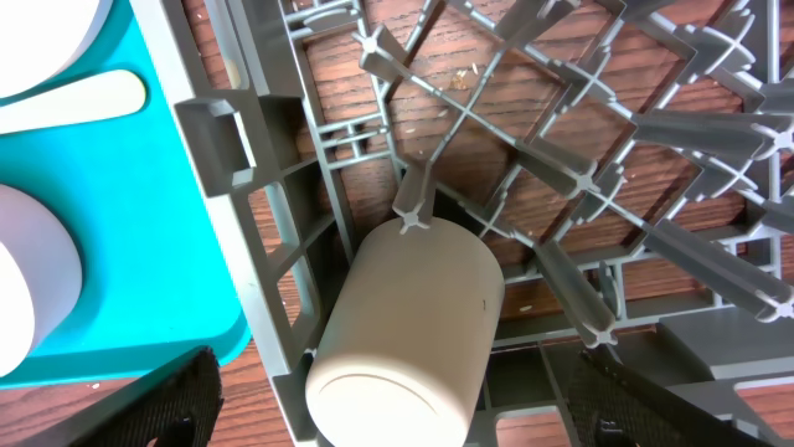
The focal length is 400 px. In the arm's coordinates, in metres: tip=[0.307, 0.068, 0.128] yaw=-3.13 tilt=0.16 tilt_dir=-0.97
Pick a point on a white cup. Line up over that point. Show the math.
White cup: at (410, 335)
Spot straight below the gripper: (408, 265)
Error right in the picture ≈ 0.003 m
Error up in the picture ≈ -0.013 m
Picture right, in the arm's axes = (cos(yaw), sin(yaw)) = (cos(-3.13), sin(-3.13)) = (-1.000, -0.012)
Picture up, in the arm's axes = (-sin(yaw), cos(yaw)) = (0.012, -1.000)
Move = error right × picture right + error up × picture up = 0.003 × (-1.000, -0.012) + (-0.013) × (0.012, -1.000) = (-0.003, 0.013) m
New position = tip + move = (0.307, 0.068) + (-0.003, 0.013) = (0.304, 0.081) m
Length of the move = √((-0.003)² + 0.013²) = 0.013 m
Lined up before moving (within 0.02 m)? 0.013 < 0.02, so yes
